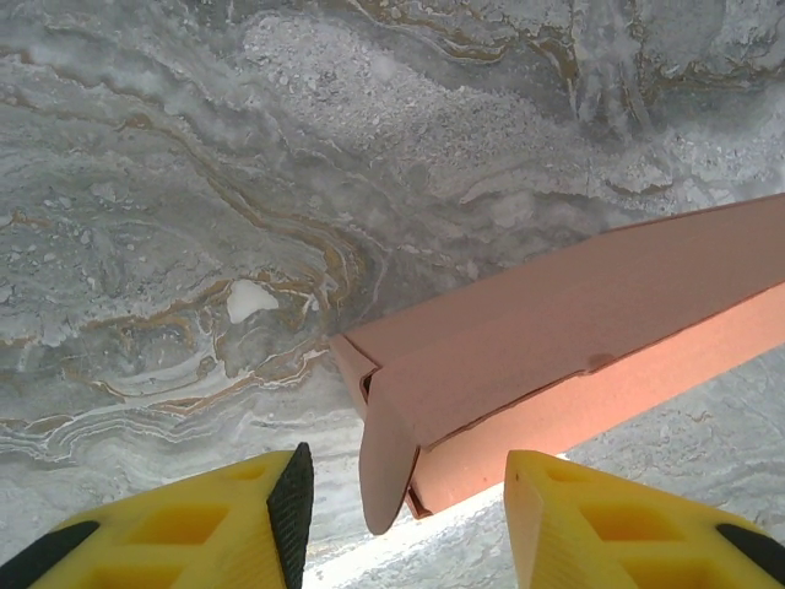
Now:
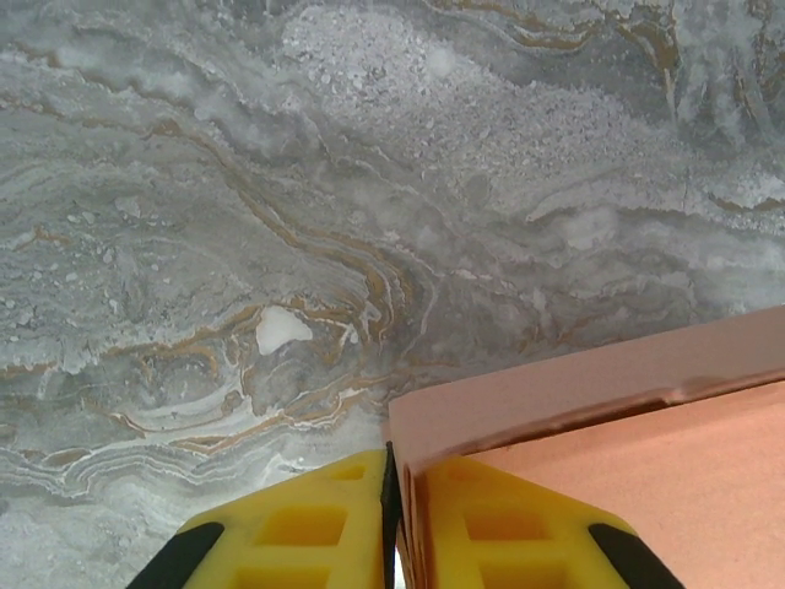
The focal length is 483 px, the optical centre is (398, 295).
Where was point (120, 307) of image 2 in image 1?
[98, 284]
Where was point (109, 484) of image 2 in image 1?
[92, 447]
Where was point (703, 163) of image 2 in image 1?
[600, 156]
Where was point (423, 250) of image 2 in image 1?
[373, 229]
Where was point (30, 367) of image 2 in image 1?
[9, 342]
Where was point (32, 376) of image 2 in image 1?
[12, 350]
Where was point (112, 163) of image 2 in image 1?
[87, 153]
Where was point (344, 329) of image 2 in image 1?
[306, 298]
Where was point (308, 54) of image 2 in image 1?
[267, 58]
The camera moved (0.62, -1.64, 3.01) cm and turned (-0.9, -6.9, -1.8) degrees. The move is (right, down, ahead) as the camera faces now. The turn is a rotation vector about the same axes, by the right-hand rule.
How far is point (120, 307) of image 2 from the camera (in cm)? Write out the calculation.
Match in image 1: (98, 284)
Lens distortion: small
Without the rotation = (98, 284) rotated by (0.9, 6.9, 1.8) degrees = (174, 269)
Disparity in x = 174 - 120 = 54 px
Pixels from centre = 174 - 398 = -224 px
Depth = (focal length * move right - pixels from centre * move ahead) / disparity = (483 * 0.62 - (-224) * 3.01) / 54 = (299.46 - (-674.24)) / 54 = 973.7 / 54 = 18.0 cm
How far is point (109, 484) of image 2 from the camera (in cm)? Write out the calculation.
Match in image 1: (92, 447)
Lens distortion: small
Without the rotation = (92, 447) rotated by (0.9, 6.9, 1.8) degrees = (165, 421)
Disparity in y = 421 - 484 = -63 px
Pixels from centre = 421 - 295 = 126 px
Depth = (focal length * move down - pixels from centre * move ahead) / disparity = (483 * (-1.64) - 126 * 3.01) / (-63) = (-792.12 - 379.26) / (-63) = -1171.38 / (-63) = 18.6 cm
